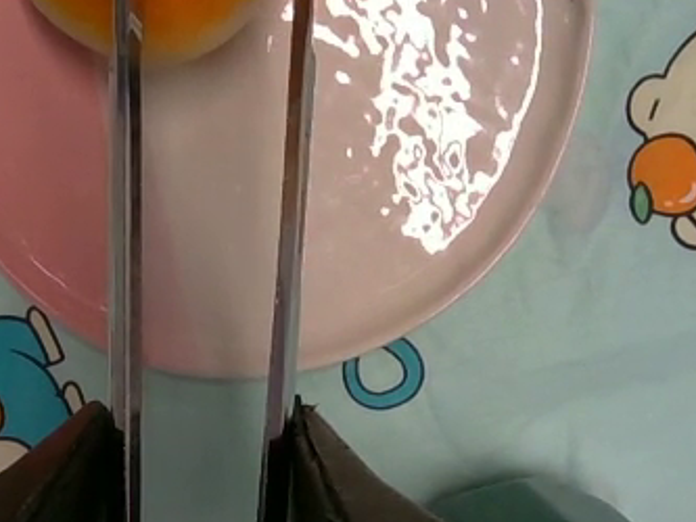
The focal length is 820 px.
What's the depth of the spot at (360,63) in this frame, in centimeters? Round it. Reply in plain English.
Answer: Maybe 26 cm.
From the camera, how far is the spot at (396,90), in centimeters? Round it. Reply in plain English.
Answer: It's 26 cm away.
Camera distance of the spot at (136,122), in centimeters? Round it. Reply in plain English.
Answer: About 25 cm from the camera.
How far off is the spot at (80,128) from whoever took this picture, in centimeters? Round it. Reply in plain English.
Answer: Roughly 26 cm.
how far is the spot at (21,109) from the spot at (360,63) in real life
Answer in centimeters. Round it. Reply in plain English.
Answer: I get 11 cm.
